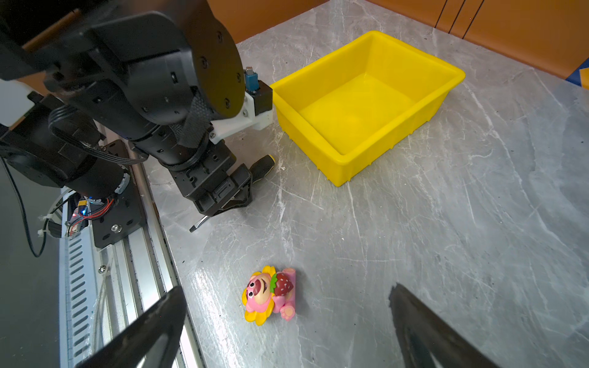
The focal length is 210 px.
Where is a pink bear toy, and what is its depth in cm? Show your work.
Pixel: (268, 293)
Endpoints: (242, 295), (295, 295)
Apparent size = 295 − 242 = 53 px
True size ≈ 5.9 cm
Distance = focal length × true size / apparent size = 210 × 5.9 / 53 = 23.4 cm
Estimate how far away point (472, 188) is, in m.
0.286
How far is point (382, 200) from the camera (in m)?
0.292
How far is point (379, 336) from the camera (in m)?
0.215
